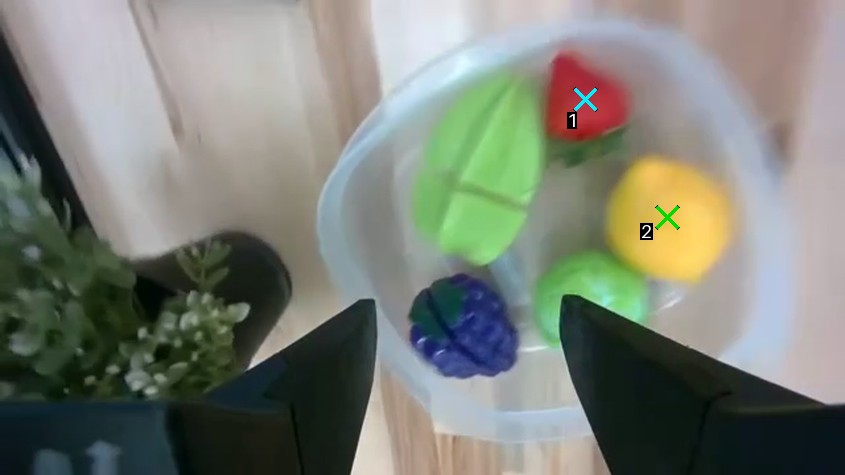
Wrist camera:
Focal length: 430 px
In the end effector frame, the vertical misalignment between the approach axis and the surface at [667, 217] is 1.1 cm up.
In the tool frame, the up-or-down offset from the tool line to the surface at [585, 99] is 5.1 cm up.
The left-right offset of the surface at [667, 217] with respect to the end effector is 7.7 cm to the right.
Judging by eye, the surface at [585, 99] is 15.5 cm from the camera.
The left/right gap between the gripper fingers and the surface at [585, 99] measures 4.7 cm to the right.
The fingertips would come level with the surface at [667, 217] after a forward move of 5.2 cm.
